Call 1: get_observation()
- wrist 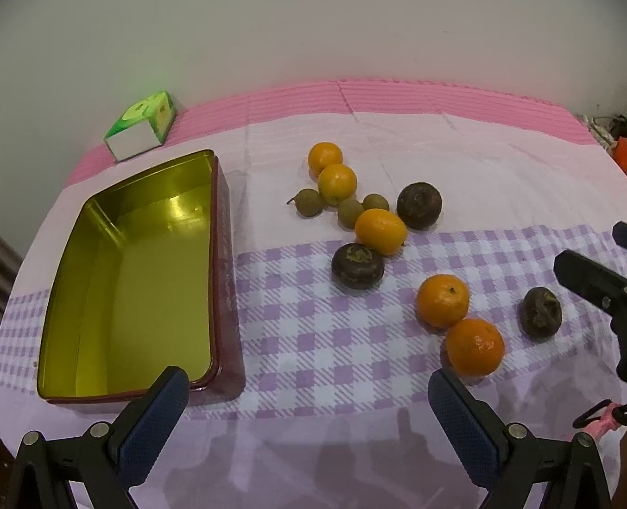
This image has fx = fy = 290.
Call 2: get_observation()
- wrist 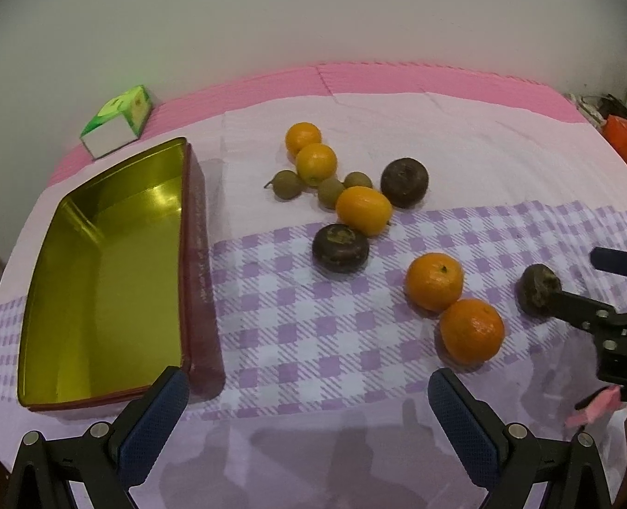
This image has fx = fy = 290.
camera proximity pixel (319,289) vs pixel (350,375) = pixel (350,375)
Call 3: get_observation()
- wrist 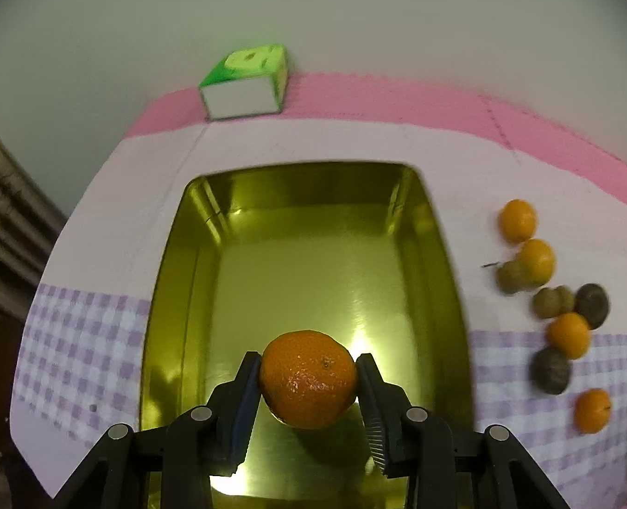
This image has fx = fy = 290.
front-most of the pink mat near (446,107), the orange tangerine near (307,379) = the orange tangerine
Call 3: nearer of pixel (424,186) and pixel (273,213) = pixel (424,186)
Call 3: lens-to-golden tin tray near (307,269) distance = 8 in
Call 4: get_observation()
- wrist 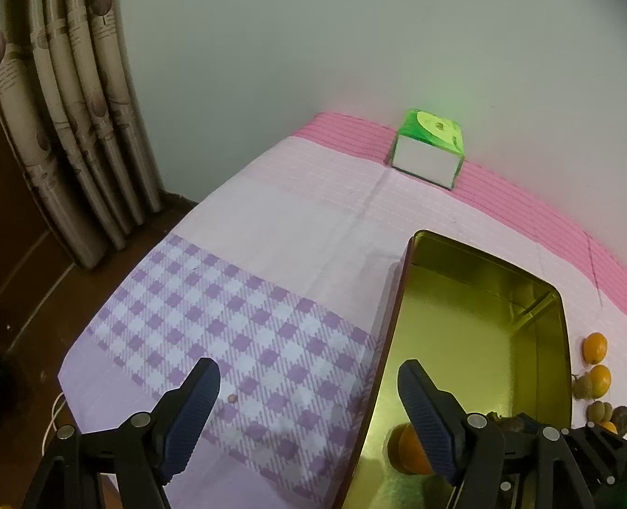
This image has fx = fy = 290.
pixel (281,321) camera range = 9 in
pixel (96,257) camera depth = 32 in
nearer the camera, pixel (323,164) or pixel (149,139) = pixel (323,164)
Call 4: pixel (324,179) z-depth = 14 in
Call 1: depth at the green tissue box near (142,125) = 14 in
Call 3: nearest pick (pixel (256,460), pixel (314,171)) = pixel (256,460)
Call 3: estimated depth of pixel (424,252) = 8 in
